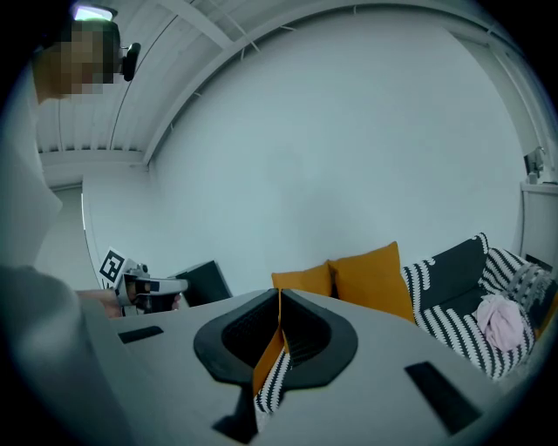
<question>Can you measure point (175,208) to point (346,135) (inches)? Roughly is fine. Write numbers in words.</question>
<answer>sixty-two inches</answer>
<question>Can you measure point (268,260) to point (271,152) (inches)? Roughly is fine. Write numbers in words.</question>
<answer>twenty-seven inches</answer>
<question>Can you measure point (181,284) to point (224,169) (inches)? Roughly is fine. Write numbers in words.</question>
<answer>thirty-three inches</answer>
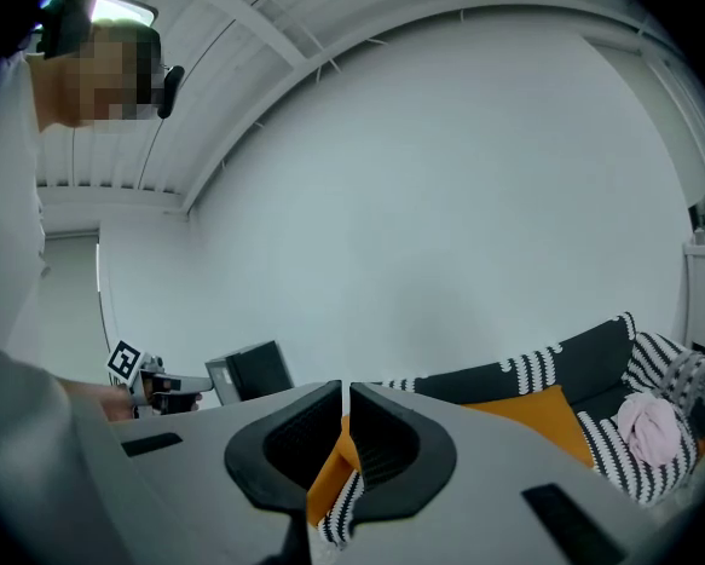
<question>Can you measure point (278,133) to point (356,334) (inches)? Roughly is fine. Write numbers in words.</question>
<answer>sixty-one inches</answer>
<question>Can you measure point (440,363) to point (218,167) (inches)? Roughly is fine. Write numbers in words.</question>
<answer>ninety-eight inches</answer>
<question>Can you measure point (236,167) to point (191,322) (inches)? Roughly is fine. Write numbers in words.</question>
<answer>sixty-two inches</answer>
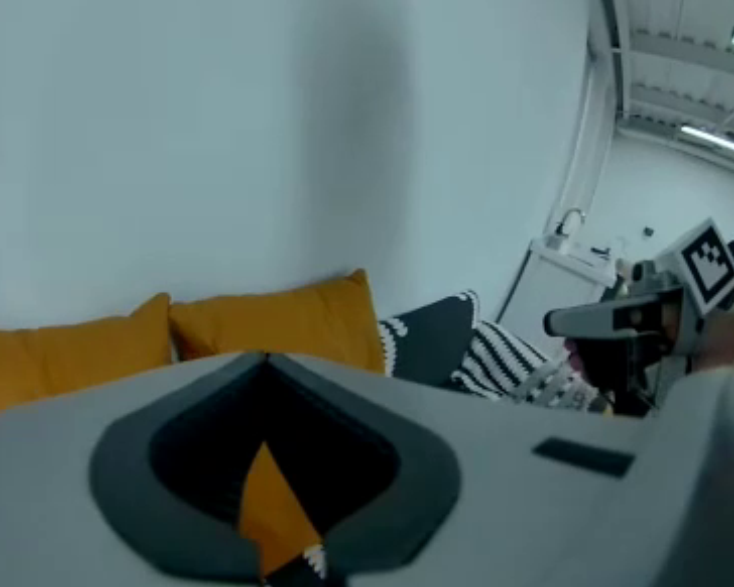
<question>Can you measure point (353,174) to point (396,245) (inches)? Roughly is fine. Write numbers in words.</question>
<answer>ten inches</answer>
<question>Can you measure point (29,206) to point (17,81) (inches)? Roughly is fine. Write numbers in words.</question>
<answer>five inches</answer>
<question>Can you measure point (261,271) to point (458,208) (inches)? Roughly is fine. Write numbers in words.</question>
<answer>twenty-four inches</answer>
